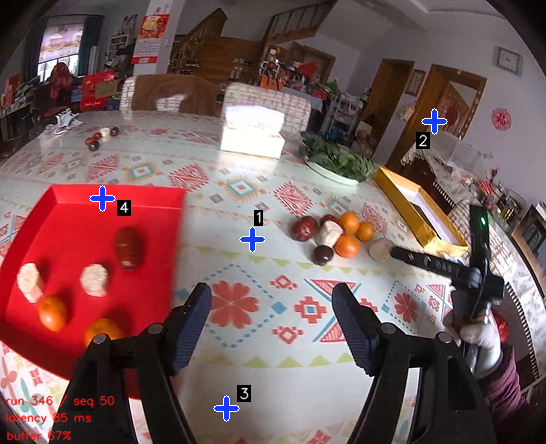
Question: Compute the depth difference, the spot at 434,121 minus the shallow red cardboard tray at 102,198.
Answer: 1.83 meters

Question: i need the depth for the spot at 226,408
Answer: 0.12 meters

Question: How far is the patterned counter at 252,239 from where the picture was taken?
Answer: 0.27 meters

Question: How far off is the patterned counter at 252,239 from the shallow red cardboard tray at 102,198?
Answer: 0.22 meters

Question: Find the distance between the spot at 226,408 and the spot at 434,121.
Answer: 3.53 meters

